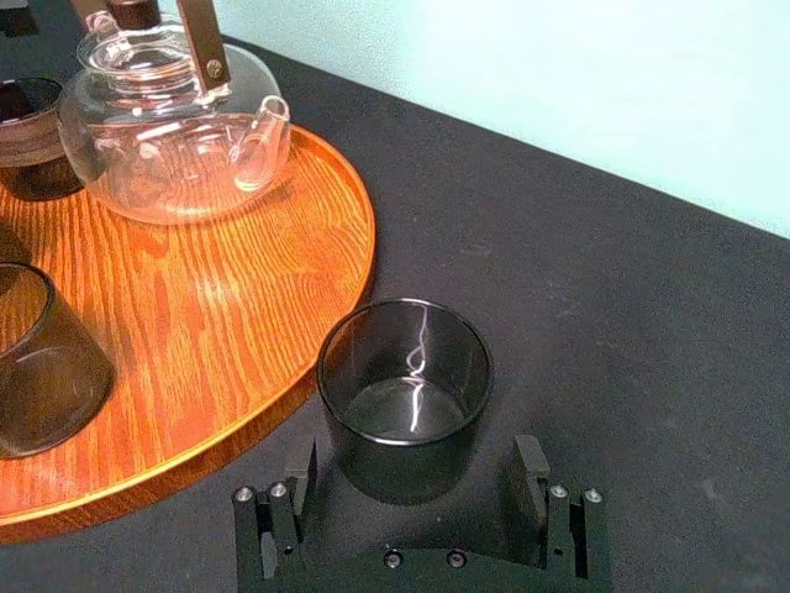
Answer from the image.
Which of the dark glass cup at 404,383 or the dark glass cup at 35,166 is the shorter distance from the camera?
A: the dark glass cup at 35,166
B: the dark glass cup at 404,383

B: the dark glass cup at 404,383

